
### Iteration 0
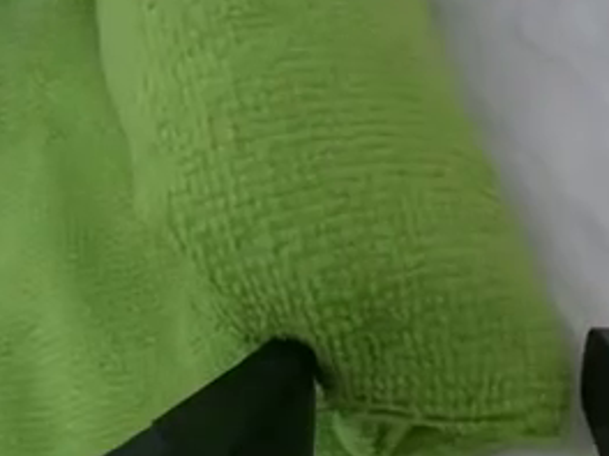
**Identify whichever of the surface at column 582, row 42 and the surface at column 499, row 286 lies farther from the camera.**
surface at column 582, row 42

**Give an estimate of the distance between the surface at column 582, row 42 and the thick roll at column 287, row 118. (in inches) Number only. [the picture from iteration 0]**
2

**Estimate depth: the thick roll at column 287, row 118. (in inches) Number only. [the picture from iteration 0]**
4


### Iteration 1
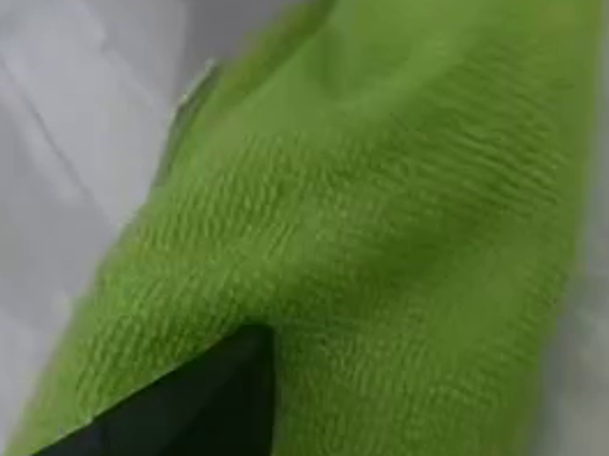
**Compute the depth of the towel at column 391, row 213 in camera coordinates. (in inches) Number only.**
5

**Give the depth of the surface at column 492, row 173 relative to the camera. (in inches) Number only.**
5

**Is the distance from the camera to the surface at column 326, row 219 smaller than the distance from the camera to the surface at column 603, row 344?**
Yes

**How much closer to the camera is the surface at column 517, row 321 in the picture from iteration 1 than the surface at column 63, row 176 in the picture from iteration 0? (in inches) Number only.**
2

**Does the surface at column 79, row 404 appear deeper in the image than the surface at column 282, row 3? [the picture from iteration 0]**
Yes

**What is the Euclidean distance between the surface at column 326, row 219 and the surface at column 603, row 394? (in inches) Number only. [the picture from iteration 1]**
3

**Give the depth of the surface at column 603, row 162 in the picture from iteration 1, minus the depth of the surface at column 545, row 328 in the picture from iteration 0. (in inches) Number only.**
2

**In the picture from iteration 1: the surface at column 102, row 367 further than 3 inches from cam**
Yes

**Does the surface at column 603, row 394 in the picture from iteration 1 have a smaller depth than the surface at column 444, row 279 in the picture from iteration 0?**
No

